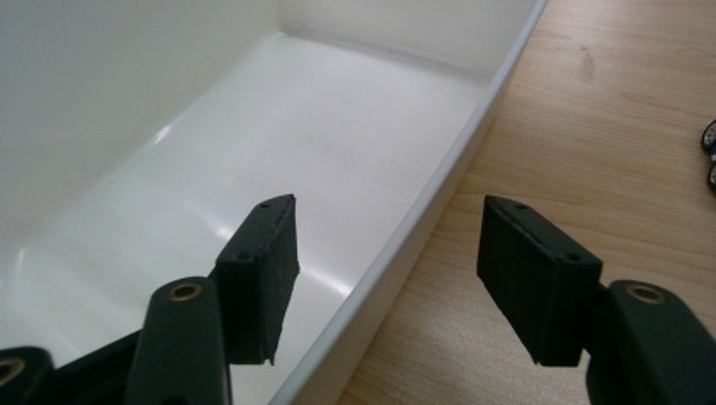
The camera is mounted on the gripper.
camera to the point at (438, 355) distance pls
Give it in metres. Looks like 0.15 metres.
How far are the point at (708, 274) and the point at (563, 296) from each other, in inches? Estimated: 5 inches.
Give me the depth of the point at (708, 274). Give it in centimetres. Close to 16 centimetres.
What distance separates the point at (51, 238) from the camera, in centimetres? About 19 centimetres.
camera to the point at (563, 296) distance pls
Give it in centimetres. Roughly 7 centimetres.
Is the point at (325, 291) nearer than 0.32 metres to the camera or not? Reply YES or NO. YES
